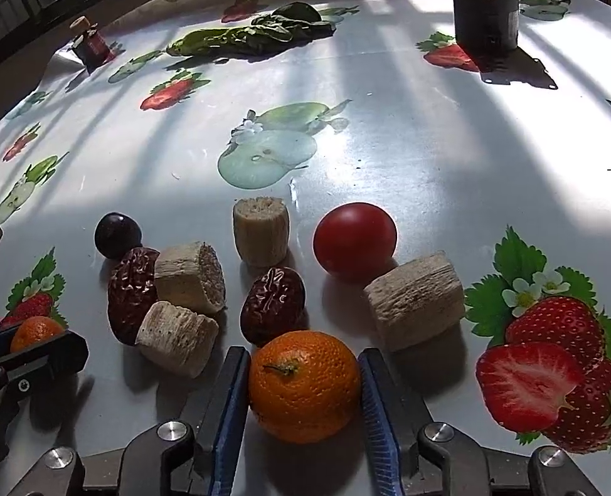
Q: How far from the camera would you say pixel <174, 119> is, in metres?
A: 0.287 m.
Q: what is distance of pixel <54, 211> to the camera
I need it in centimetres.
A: 24.7 cm.
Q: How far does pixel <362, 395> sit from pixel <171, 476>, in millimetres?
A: 61 mm.
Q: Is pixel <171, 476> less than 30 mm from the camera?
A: No.
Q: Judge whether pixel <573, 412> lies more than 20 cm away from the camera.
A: No.
